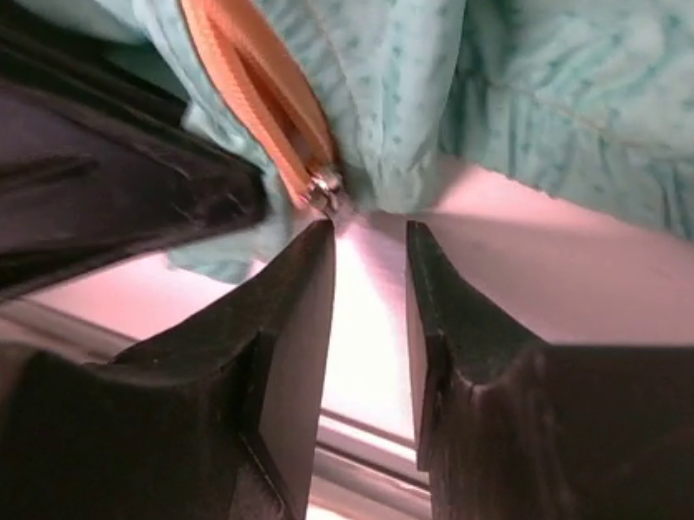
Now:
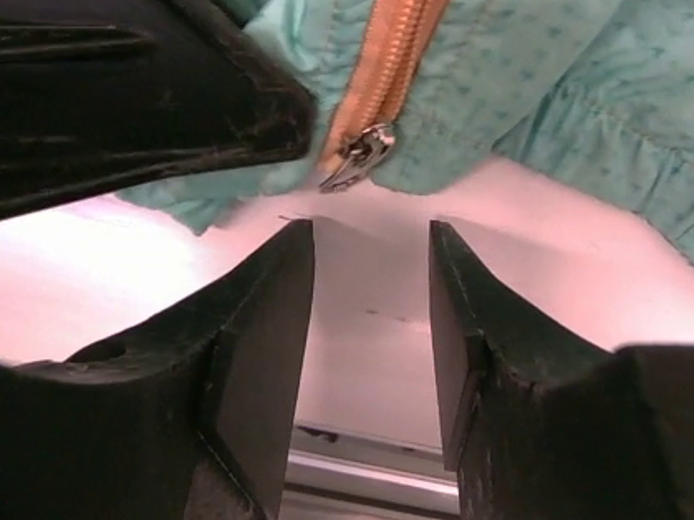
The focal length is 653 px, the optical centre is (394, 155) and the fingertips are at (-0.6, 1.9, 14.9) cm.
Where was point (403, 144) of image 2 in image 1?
[360, 176]
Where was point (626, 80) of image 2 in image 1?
[586, 79]
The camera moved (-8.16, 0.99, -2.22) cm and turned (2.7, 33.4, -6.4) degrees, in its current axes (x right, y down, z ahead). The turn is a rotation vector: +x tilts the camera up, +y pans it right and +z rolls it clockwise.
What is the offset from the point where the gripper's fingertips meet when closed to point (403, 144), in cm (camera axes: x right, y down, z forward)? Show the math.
In image 1: (360, 176)
Lens distortion: small
Corrected for the turn = (360, 176) rotated by (-2.7, -33.4, 6.4) degrees = (-92, 186)
Parallax in x = -92 − 403 = -495 px
Pixels from centre = -92 − 394 = -486 px
Depth = (focal length × move right − pixels from centre × move ahead) / parallax = (653 × (-8.16) − (-486) × (-2.22)) / (-495) = (-5328.48 − 1078.92) / (-495) = -6407.4 / (-495) = 12.9 cm
Right of the camera = (x − centre x) × depth / focal length = (403 − 394) × 12.9 / 653 = 0.2 cm
Down from the camera = (y − centre y) × depth / focal length = (144 − 155) × 12.9 / 653 = -0.2 cm
From the fingertips = (right, down, depth) − fingertips = (0.2, -0.2, 12.9) − (-0.6, 1.9, 14.9) = (0.8, -2.1, -2.0) cm
Would the fingertips close on that exact spot? no
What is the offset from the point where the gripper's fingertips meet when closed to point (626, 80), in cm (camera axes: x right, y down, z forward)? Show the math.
In image 1: (586, 79)
Lens distortion: small
Corrected for the turn = (586, 79) rotated by (-2.7, -33.4, 6.4) degrees = (201, 111)
Parallax in x = 201 − 626 = -425 px
Pixels from centre = 201 − 394 = -193 px
Depth = (focal length × move right − pixels from centre × move ahead) / parallax = (653 × (-8.16) − (-193) × (-2.22)) / (-425) = (-5328.48 − 428.46) / (-425) = -5756.94 / (-425) = 13.5 cm
Right of the camera = (x − centre x) × depth / focal length = (626 − 394) × 13.5 / 653 = 4.8 cm
Down from the camera = (y − centre y) × depth / focal length = (80 − 155) × 13.5 / 653 = -1.6 cm
From the fingertips = (right, down, depth) − fingertips = (4.8, -1.6, 13.5) − (-0.6, 1.9, 14.9) = (5.4, -3.5, -1.4) cm
Would the fingertips close on that exact spot? no
